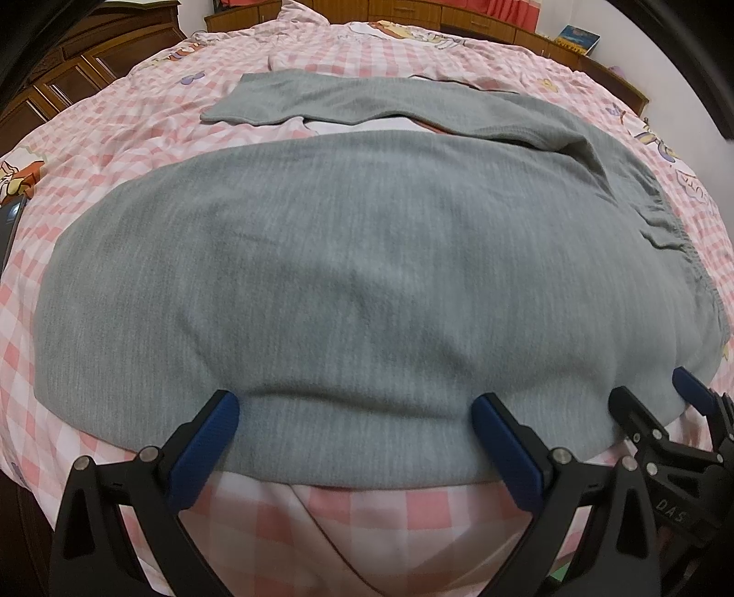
Prompt: Depth estimate for the spot at (470, 232), please. I need it in cm. Round it.
Response: ~11 centimetres

Prompt: What's the z-distance of the spot at (213, 291) from the camera (cm)? Round it.
Response: ~10 centimetres

Prompt: is the spot at (299, 314) behind the spot at (215, 166) depth-wise
Response: nope

Prompt: From the viewpoint of this shot, is the spot at (353, 287) under 7 centimetres away?
Response: nope

Prompt: Work out how far the spot at (264, 475) is from the camera's viewpoint. I need it in cm. Round it.
Response: ~9 centimetres

Prompt: Tell me if the spot at (301, 356) is beyond 4 centimetres from the camera.
Response: yep

Prompt: How far are the spot at (299, 314) and the spot at (264, 475) from each other (cm)? Round it.
Response: ~6 centimetres

